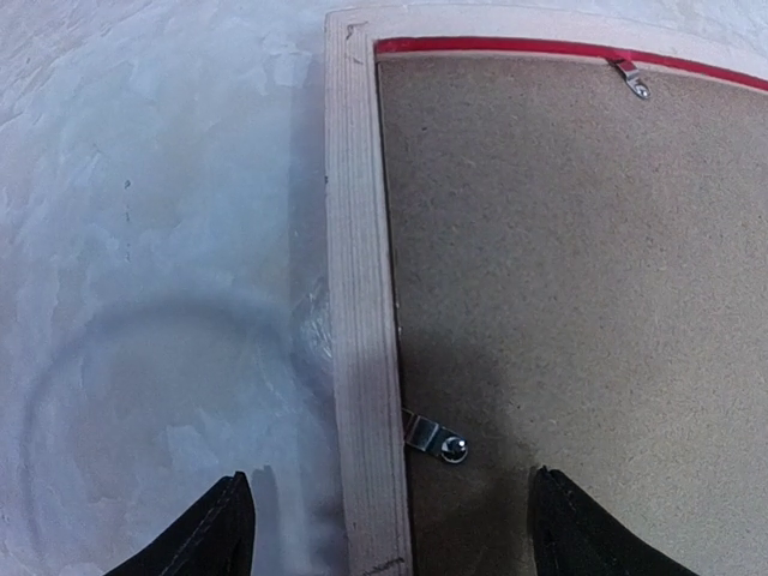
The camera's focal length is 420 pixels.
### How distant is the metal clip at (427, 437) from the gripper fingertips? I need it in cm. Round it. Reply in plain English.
Measured at the fingertips, my distance to the metal clip at (427, 437) is 2 cm.

